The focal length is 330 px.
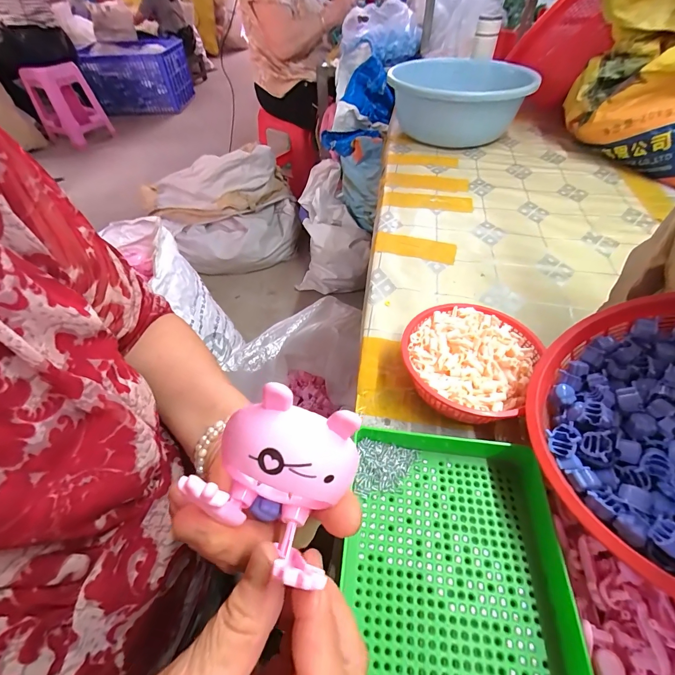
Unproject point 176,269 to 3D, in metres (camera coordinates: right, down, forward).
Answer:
(-0.301, -0.127, 0.627)

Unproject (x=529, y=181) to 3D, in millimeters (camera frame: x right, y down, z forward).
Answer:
(387, -314, 674)

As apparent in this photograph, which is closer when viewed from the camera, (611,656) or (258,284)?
(611,656)

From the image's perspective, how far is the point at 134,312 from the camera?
297 millimetres

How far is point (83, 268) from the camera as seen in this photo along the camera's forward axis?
0.226 m

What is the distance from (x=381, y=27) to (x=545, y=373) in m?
1.422

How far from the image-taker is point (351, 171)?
1.163 m

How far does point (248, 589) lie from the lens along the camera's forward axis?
133 millimetres

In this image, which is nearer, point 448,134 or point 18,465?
point 18,465

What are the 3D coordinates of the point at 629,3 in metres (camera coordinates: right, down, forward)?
(0.555, -0.634, 0.636)

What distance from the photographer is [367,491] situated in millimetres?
276

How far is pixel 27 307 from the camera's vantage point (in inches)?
6.69

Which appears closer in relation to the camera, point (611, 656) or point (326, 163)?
point (611, 656)

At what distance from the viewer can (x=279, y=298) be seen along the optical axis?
1438mm

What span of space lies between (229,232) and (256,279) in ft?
0.720

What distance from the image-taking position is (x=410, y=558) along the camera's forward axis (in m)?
0.246

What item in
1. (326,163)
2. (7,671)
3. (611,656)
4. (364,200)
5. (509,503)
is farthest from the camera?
(326,163)

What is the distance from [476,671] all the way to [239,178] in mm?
1547

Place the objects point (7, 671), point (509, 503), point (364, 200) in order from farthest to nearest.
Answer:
point (364, 200) > point (509, 503) > point (7, 671)

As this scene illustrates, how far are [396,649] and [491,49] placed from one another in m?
1.292

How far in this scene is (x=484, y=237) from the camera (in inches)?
21.33

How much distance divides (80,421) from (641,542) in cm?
34.7

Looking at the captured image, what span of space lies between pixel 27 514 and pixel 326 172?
4.723 feet
